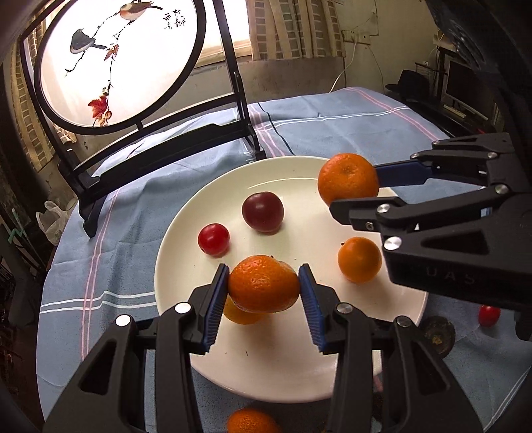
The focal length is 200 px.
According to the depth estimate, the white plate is 0.13 m from the camera.
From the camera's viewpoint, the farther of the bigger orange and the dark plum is the dark plum.
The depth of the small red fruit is 0.19 m.
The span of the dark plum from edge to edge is 0.04 m.
